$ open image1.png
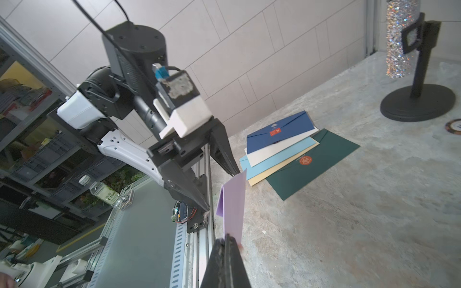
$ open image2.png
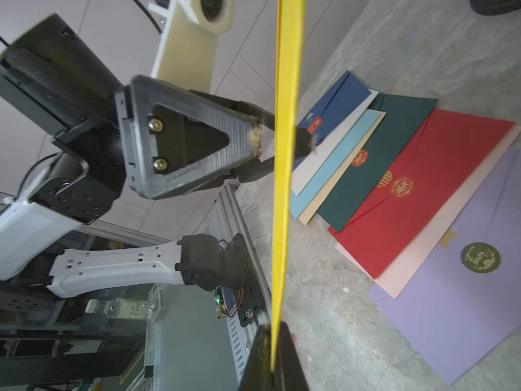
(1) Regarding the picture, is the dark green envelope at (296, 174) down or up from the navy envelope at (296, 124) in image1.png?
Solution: Down.
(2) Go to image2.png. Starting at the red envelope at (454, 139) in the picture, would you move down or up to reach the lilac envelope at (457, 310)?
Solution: Down.
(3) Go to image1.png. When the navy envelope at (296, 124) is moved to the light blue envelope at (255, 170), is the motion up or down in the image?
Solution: Down.
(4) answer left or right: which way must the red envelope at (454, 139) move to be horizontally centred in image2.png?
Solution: Left.
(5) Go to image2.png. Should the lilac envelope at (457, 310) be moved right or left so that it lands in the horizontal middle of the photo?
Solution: Left.
